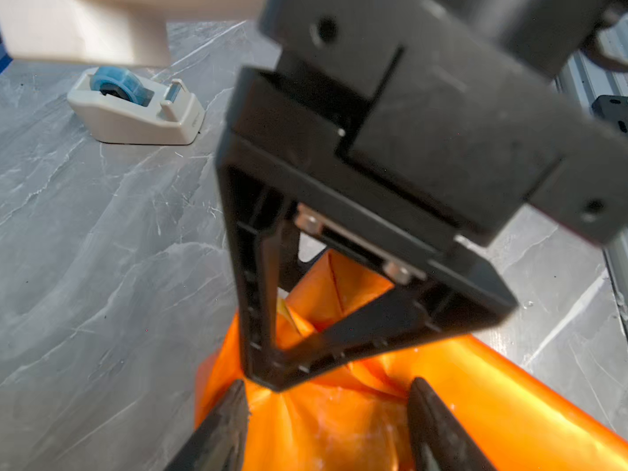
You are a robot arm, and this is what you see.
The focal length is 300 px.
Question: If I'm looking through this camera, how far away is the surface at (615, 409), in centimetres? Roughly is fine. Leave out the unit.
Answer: 19

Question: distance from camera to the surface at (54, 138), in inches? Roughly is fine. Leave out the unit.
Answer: 14

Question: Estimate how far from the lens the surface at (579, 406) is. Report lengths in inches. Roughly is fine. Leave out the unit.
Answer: 8

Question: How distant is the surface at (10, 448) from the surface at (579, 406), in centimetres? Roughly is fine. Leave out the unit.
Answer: 39

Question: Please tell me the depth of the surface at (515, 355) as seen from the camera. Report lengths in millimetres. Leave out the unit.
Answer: 212

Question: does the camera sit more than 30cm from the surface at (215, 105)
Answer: Yes.

